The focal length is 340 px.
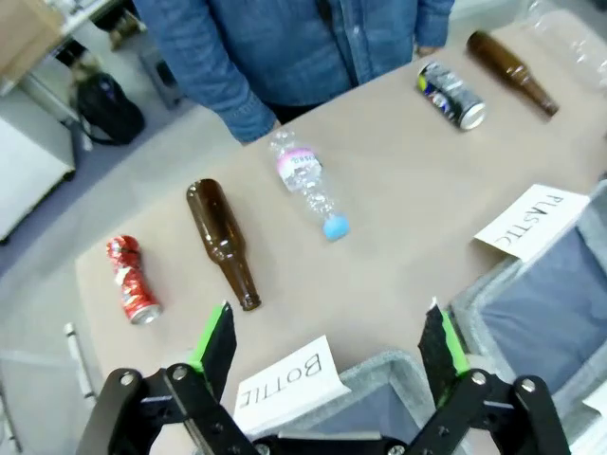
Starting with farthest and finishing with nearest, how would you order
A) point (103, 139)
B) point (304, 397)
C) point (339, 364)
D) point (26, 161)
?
1. point (103, 139)
2. point (26, 161)
3. point (339, 364)
4. point (304, 397)

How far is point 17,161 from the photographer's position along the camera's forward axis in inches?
58.40

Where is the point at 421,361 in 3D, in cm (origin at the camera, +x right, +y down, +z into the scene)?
(14.5, 15.8, 38.7)

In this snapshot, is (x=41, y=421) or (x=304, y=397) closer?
(x=304, y=397)

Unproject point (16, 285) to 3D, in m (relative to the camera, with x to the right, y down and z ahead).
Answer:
(-1.944, 0.359, 1.726)

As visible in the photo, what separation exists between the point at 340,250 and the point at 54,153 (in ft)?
6.790

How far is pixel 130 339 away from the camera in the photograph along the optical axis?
468mm

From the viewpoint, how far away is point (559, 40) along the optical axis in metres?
0.490

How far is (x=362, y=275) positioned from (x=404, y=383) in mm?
147

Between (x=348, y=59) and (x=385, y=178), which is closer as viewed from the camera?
(x=385, y=178)

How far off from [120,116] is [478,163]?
1.859m

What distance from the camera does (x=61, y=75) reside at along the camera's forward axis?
1774 mm

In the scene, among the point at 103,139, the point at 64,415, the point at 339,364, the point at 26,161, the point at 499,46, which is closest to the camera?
the point at 339,364

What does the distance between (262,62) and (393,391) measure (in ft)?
1.686

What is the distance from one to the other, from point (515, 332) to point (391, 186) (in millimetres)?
258

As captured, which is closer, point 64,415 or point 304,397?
point 304,397

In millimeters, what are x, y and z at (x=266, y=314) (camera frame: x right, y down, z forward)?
(-48, 107, 442)

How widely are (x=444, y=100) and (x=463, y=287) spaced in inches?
10.80

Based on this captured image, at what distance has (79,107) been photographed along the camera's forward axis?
150.7 centimetres

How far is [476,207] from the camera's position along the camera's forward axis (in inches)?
16.95

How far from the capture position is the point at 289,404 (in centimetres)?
31.9

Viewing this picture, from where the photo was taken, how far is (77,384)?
1433 mm

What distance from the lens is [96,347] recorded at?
0.475 m
